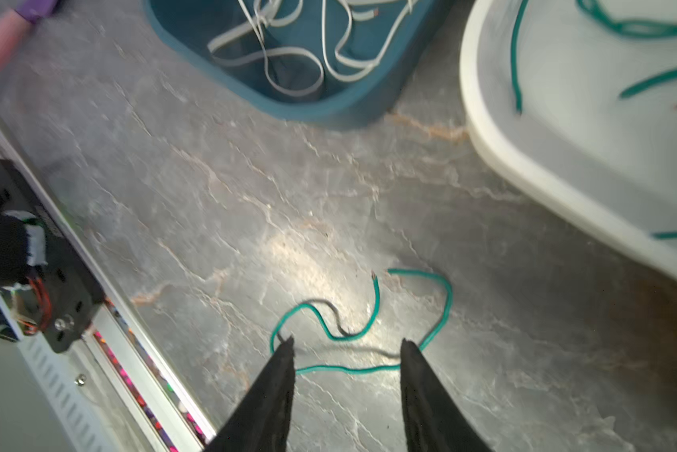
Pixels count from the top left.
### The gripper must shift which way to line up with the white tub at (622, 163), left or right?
right

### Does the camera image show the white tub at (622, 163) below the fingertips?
no

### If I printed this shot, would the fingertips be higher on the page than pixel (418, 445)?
yes

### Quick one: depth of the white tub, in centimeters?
13.9 cm

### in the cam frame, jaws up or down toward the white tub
up

